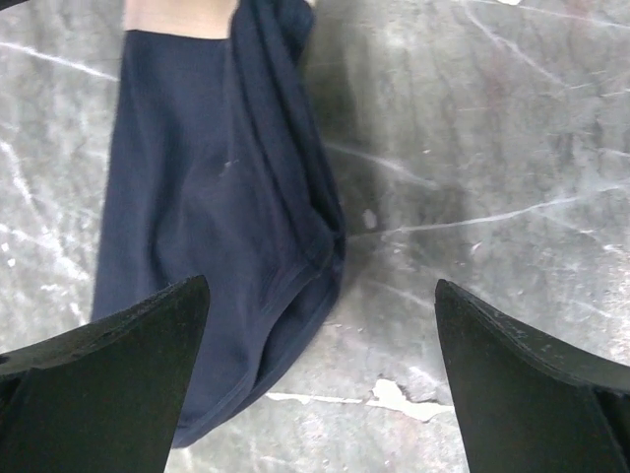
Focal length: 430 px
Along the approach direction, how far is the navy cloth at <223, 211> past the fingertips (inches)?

2.2 inches.

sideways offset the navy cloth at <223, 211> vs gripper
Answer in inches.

1.9 inches left.

